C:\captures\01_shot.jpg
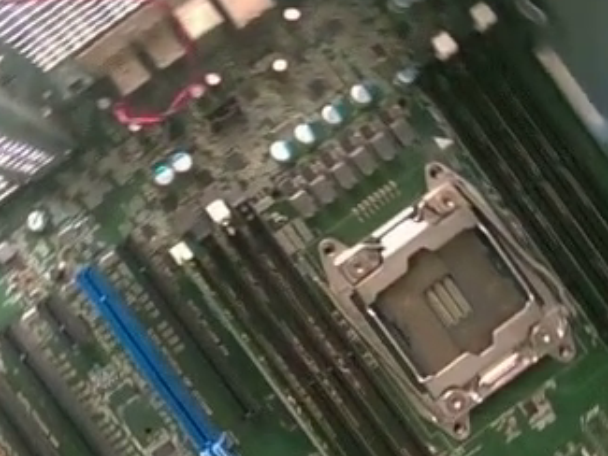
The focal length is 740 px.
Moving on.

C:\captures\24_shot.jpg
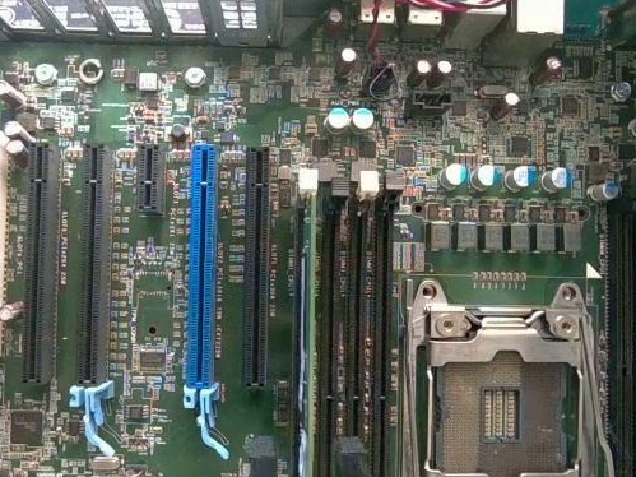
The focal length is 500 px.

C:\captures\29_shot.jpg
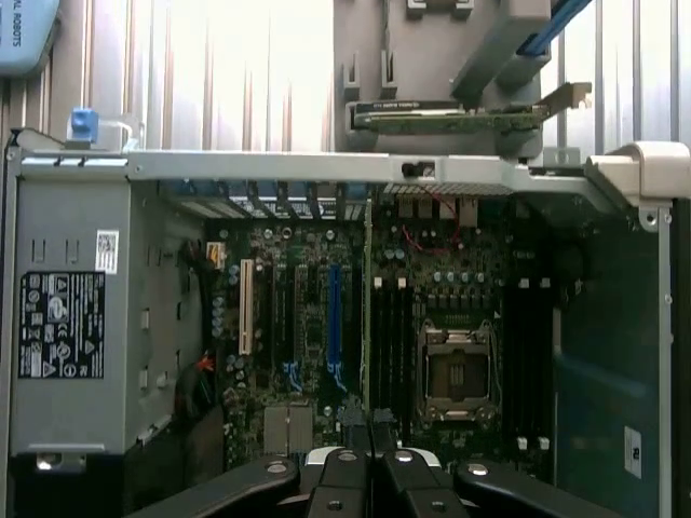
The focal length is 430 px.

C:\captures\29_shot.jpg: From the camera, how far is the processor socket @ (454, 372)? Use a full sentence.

The processor socket @ (454, 372) has a depth from the camera of 0.398 meters.

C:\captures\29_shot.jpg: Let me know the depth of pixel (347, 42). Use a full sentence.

Pixel (347, 42) has a depth from the camera of 0.420 meters.

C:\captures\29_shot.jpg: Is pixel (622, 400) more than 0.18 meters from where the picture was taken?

yes

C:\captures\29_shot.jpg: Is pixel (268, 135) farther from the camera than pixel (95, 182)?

yes

